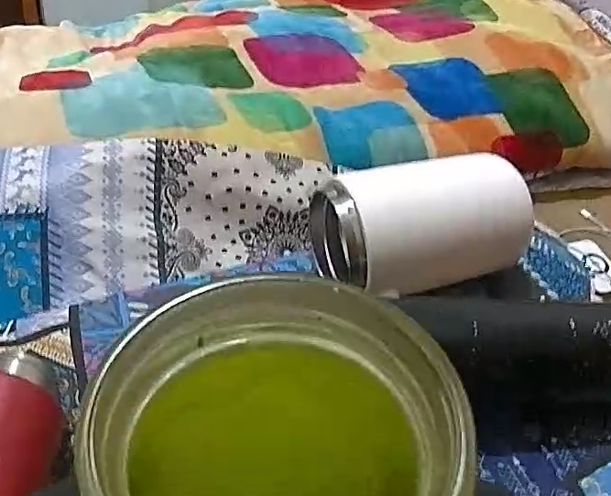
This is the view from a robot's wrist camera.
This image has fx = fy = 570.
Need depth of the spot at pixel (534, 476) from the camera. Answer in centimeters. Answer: Roughly 26.5 cm
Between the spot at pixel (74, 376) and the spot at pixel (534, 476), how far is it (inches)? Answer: Roughly 10.7 in
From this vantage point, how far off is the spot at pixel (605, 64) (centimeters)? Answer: Roughly 91.8 cm
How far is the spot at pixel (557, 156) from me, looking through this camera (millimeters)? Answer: Roughly 804 mm
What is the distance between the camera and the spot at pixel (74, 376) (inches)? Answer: Roughly 12.3 in
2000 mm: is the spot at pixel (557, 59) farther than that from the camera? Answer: No
